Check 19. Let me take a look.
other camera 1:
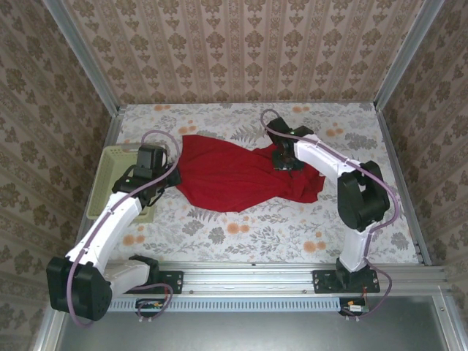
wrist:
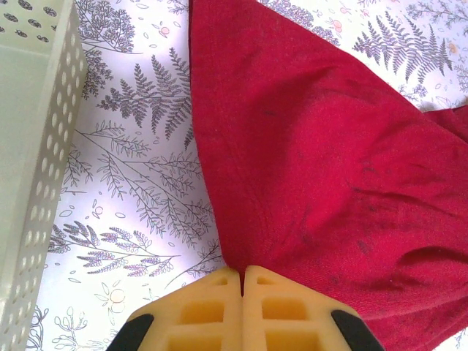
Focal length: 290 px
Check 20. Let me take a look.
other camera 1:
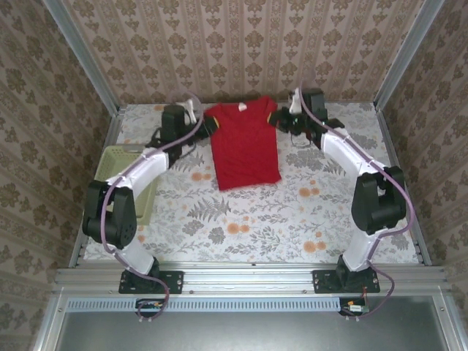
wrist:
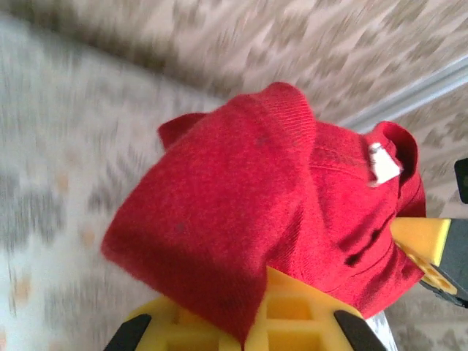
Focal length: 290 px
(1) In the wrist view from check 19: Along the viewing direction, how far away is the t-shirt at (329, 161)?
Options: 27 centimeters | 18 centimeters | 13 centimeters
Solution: 27 centimeters
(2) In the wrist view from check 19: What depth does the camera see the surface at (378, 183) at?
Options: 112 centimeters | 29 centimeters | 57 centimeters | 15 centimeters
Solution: 29 centimeters
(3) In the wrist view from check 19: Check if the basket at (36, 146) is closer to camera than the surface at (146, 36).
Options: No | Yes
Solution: Yes
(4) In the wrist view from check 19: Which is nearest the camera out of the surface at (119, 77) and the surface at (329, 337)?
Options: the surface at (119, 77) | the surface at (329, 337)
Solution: the surface at (329, 337)
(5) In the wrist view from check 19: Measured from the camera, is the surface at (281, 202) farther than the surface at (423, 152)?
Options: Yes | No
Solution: No
